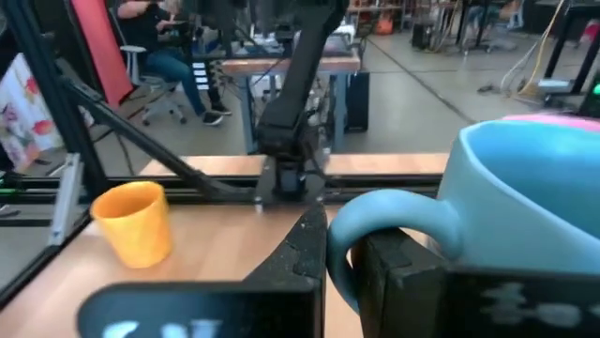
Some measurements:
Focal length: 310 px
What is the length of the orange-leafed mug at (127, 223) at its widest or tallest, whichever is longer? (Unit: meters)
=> 0.119 meters
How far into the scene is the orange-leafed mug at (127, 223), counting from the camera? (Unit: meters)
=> 0.380 meters
